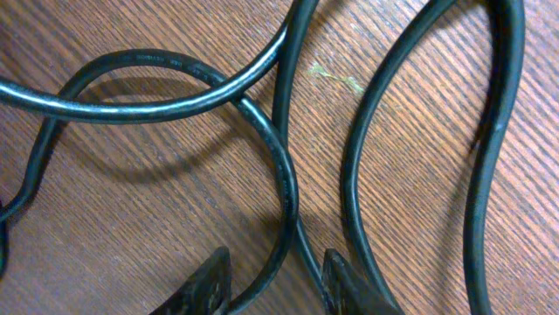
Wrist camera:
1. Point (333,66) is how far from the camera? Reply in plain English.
Looking through the camera, point (333,66) is about 10 cm away.
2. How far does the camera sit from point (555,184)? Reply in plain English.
In camera coordinates, point (555,184) has a depth of 9 cm.
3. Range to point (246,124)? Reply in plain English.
Measured from the camera, point (246,124) is 11 cm away.
